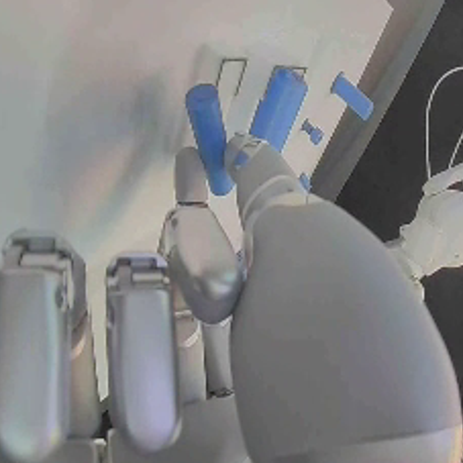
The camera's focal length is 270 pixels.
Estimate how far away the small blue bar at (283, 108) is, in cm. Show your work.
Physical span ≈ 2.2 cm
Endpoints: (262, 100), (296, 114)
Span in pixels = √((296 − 262)² + (114 − 100)²) = 37 px
Depth = focal length × physical span ÷ span in pixels = 270 × 2.2 ÷ 37 = 16.1 cm
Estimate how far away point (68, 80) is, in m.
0.080
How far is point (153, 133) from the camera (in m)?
0.129
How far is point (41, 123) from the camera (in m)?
0.080
